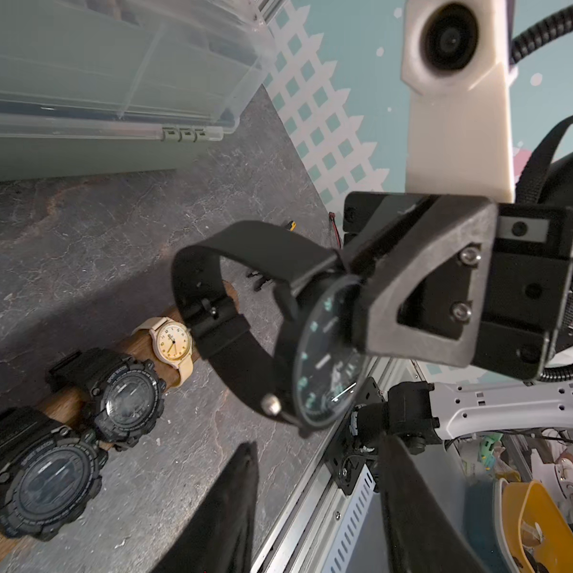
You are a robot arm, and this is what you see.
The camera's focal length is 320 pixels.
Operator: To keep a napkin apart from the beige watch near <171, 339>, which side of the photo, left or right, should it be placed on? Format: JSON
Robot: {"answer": "right"}
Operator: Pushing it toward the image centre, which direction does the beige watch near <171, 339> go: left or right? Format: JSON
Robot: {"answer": "right"}
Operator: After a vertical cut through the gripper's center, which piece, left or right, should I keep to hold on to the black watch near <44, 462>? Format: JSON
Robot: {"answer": "left"}
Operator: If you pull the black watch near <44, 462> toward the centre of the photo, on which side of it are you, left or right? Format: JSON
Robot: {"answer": "right"}
